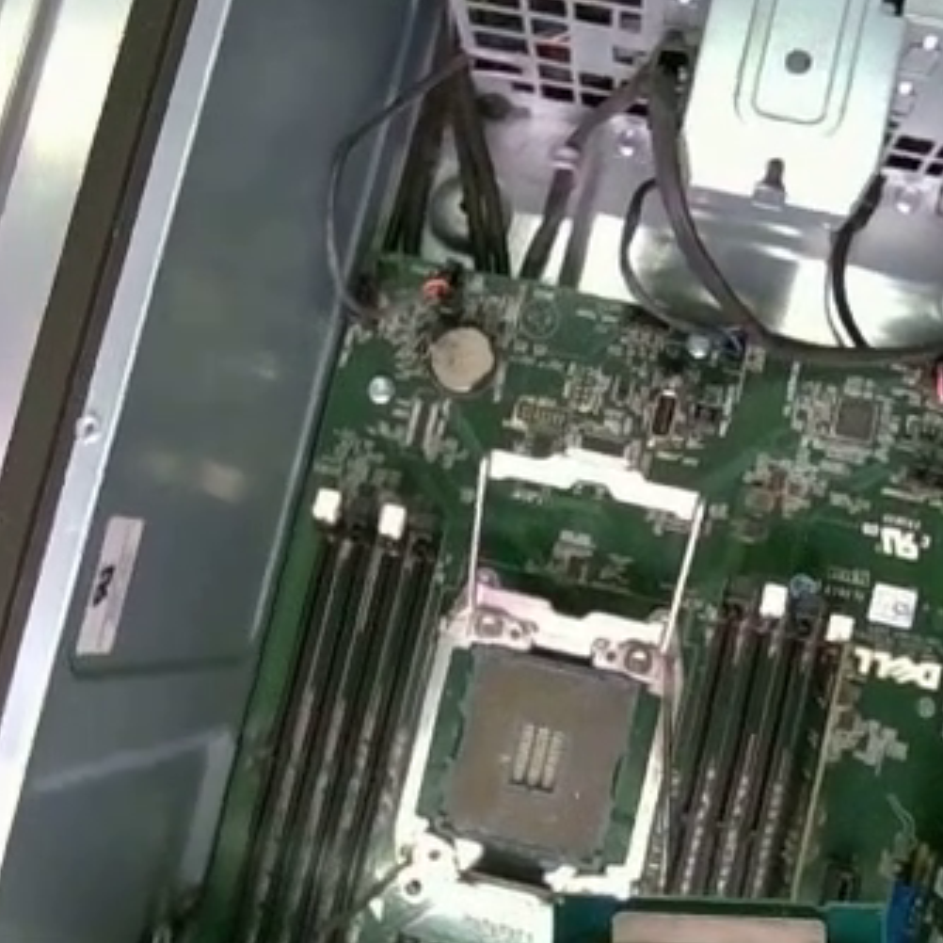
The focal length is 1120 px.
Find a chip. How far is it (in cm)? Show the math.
Pixel: (549, 724)
Edge pixels: (516, 856), (561, 660)
Span in pixels = sqrt((561 - 516)^2 + (856 - 660)^2) = 201 px
True span ≈ 6.0 cm
Depth = focal length * true span / span in pixels = 1120 * 6.0 / 201 = 33.4 cm
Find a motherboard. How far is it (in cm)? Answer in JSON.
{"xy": [656, 611], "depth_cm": 34.0}
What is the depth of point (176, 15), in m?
0.205
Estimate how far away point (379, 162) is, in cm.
34.8
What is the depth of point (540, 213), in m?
0.365
